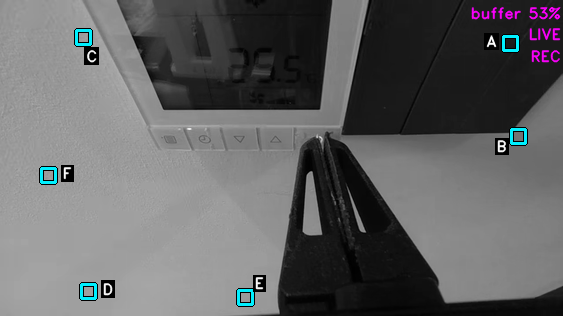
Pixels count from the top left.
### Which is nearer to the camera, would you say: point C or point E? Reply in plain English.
Looking at point C and point E, the camera sits closer to point C.

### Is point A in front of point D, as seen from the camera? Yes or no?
Yes.

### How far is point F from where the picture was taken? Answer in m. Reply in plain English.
Along the camera's viewing axis, point F is 0.186 metres out.

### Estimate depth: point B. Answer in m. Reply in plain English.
The distance between the camera and point B comes out to 0.155 metres.

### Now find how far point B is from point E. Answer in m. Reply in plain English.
distance from point E to point B is roughly 0.360 metres

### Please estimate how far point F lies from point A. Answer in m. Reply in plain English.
Straight-line distance, point F to point A: 0.255 metres.

